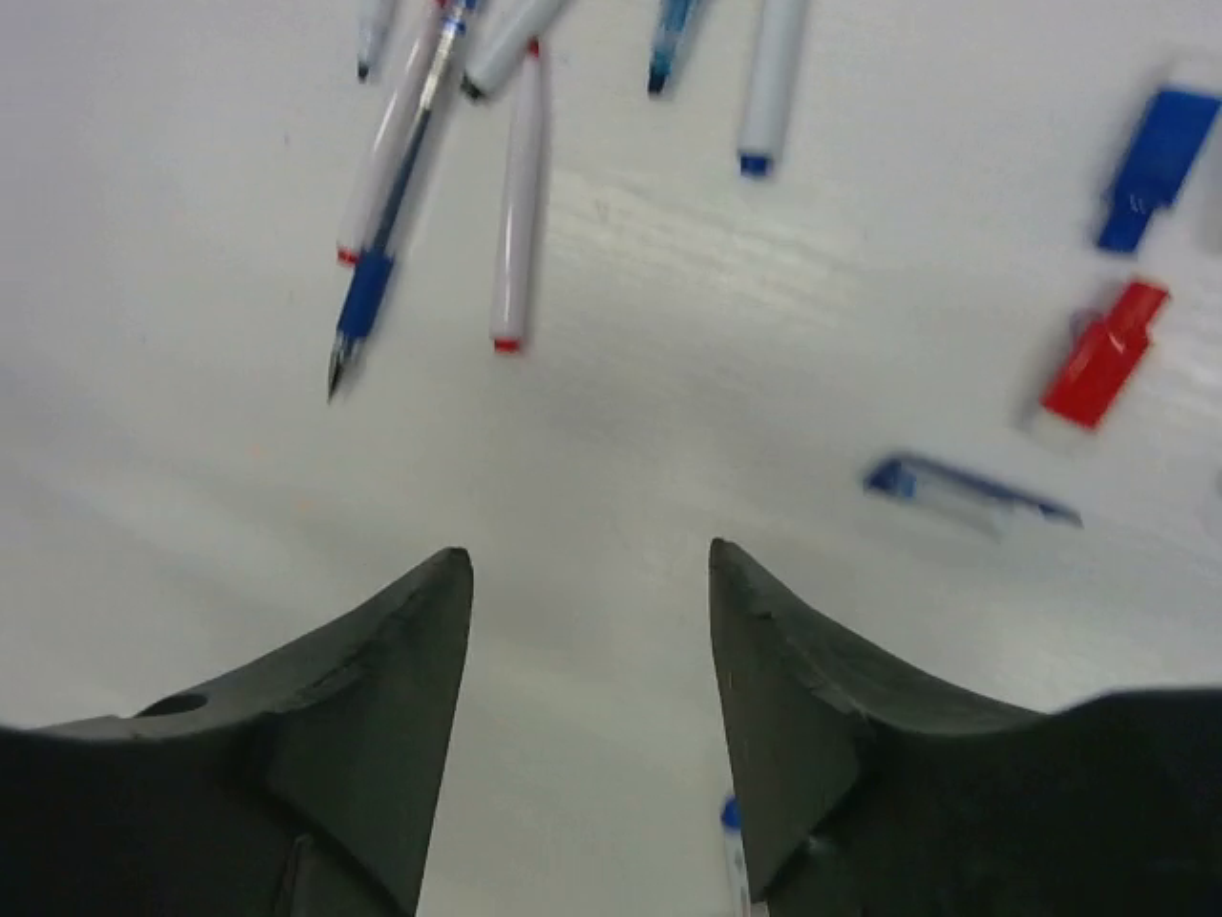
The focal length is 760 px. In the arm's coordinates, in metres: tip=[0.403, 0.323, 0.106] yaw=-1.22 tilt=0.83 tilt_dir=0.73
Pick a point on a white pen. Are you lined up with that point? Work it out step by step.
White pen: pixel (524, 172)
Going straight down, the gripper lands at: (694, 502)
Offset right in the image ≈ -0.048 m
Offset up in the image ≈ 0.094 m
Image right, in the arm's axes = (cos(yaw), sin(yaw)) = (cos(-1.22), sin(-1.22)) = (0.344, -0.939)
Image up, in the arm's axes = (-sin(yaw), cos(yaw)) = (0.939, 0.344)
Move = offset right × image right + offset up × image up = -0.048 × (0.344, -0.939) + 0.094 × (0.939, 0.344) = (0.072, 0.077) m
Target = tip + move = (0.403, 0.323) + (0.072, 0.077) = (0.475, 0.400) m
Distance to move = √(0.072² + 0.077²) = 0.105 m
Lined up (within 0.02 m)? 0.105 ≥ 0.02, so no
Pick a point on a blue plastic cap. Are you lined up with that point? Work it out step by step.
Blue plastic cap: pixel (757, 167)
Going straight down, the gripper lands at: (694, 502)
Offset right in the image ≈ 0.020 m
Offset up in the image ≈ 0.087 m
Image right, in the arm's axes = (cos(yaw), sin(yaw)) = (cos(-1.22), sin(-1.22)) = (0.344, -0.939)
Image up, in the arm's axes = (-sin(yaw), cos(yaw)) = (0.939, 0.344)
Move = offset right × image right + offset up × image up = 0.020 × (0.344, -0.939) + 0.087 × (0.939, 0.344) = (0.089, 0.011) m
Target = tip + move = (0.403, 0.323) + (0.089, 0.011) = (0.492, 0.334) m
Distance to move = √(0.089² + 0.011²) = 0.090 m
Lined up (within 0.02 m)? 0.090 ≥ 0.02, so no
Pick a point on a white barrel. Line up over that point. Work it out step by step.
White barrel: pixel (375, 176)
Going straight down, the gripper lands at: (694, 502)
Offset right in the image ≈ -0.099 m
Offset up in the image ≈ 0.099 m
Image right, in the arm's axes = (cos(yaw), sin(yaw)) = (cos(-1.22), sin(-1.22)) = (0.344, -0.939)
Image up, in the arm's axes = (-sin(yaw), cos(yaw)) = (0.939, 0.344)
Move = offset right × image right + offset up × image up = -0.099 × (0.344, -0.939) + 0.099 × (0.939, 0.344) = (0.059, 0.127) m
Target = tip + move = (0.403, 0.323) + (0.059, 0.127) = (0.462, 0.450) m
Distance to move = √(0.059² + 0.127²) = 0.140 m
Already lined up (within 0.02 m)? 0.140 ≥ 0.02, so no
